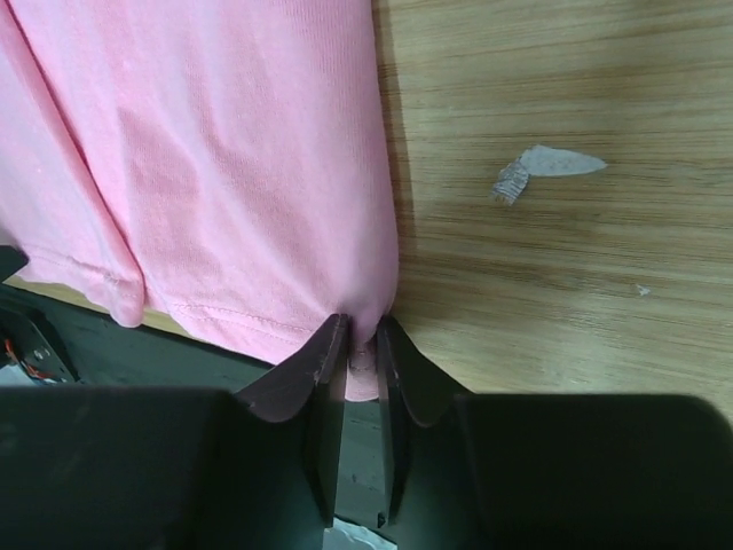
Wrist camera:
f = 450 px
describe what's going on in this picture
a dark two-fingered gripper is pinching the lower corner of a piece of pink fabric with a stitched hem. the fabric lies on a light wood-grain surface, which has a small pale torn scrap or worn patch on the right. past the edge of the surface, at the lower left, there's something dark with a few wires.
Pixel column 428, row 63 and pixel column 247, row 182: how much farther off is the second one? Give it in cm.
4.2 centimeters.
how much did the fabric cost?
can't tell from a photo
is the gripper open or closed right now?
it's closed, pinching a bit of the fabric between its fingers.
Compute the depth of the pink cloth near column 228, row 172 in camera coordinates. Give it in cm.
13.9 centimeters, roughly.
